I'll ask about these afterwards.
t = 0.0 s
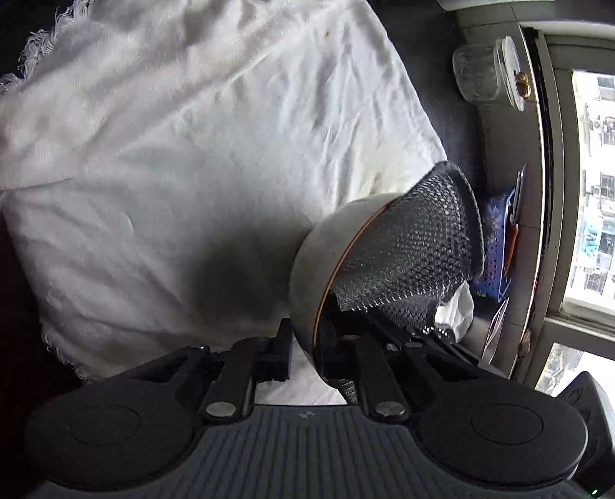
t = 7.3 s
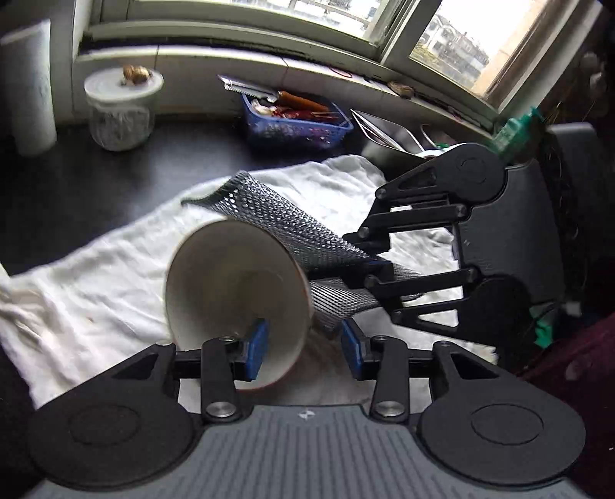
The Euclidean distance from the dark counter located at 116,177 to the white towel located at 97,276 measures 13 cm.
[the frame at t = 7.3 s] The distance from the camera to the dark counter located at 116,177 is 27 cm.
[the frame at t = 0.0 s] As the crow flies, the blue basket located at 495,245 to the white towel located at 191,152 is 40 cm.
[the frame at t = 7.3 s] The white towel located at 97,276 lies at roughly 20 cm from the camera.
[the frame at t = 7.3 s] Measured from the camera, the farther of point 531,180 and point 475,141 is point 475,141.
